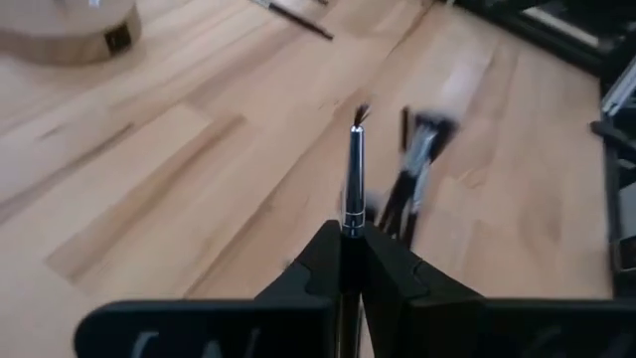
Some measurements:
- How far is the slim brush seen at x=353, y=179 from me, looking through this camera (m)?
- about 0.097 m
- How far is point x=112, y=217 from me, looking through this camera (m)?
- about 0.243 m
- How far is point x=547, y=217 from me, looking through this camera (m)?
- about 0.359 m
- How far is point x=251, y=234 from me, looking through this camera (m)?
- about 0.263 m
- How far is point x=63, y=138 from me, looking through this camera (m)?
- about 0.268 m
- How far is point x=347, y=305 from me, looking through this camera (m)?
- about 0.093 m
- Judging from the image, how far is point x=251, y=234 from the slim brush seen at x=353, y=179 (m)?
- about 0.184 m
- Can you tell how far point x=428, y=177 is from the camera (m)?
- about 0.346 m
